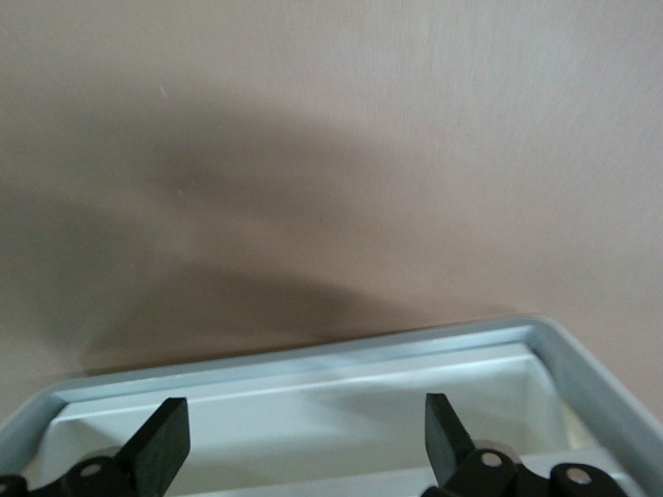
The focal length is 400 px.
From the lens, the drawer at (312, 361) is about 8 in away.
